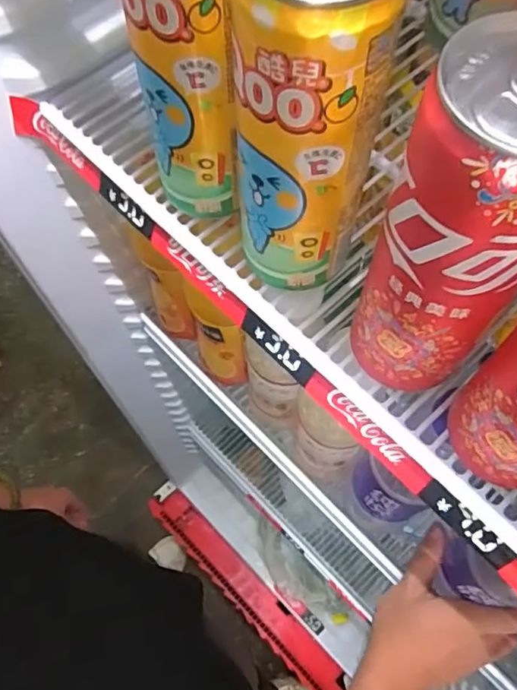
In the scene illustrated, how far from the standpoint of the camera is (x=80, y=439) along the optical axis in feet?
5.30

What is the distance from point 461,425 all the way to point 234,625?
138.6cm

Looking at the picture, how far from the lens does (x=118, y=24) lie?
0.36m

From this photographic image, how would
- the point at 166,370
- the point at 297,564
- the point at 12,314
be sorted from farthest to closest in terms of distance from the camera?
the point at 12,314, the point at 297,564, the point at 166,370

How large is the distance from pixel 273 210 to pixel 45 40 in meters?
0.20

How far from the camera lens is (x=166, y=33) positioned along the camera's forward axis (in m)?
0.22

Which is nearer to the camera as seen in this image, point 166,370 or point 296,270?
point 296,270

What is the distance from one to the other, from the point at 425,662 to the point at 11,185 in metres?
0.46

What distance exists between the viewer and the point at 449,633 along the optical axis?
1.215 ft

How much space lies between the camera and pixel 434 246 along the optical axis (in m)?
0.17

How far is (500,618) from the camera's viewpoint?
0.35 m

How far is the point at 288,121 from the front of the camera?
200mm

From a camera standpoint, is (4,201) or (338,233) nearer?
(338,233)

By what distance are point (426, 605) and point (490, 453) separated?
0.750 ft

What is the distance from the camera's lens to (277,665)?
1325 mm

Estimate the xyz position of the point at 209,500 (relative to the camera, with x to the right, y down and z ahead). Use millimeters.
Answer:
(-107, 346, 1154)

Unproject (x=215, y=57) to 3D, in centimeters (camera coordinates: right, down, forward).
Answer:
(-1.7, -11.1, 23.0)

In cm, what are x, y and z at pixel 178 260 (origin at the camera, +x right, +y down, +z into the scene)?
(-4.6, -4.6, 31.7)

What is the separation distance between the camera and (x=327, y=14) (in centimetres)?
16.8

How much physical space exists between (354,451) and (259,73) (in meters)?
0.29

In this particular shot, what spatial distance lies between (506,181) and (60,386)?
5.531 ft

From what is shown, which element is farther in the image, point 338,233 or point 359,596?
point 359,596

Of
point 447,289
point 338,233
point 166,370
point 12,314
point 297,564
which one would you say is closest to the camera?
point 447,289
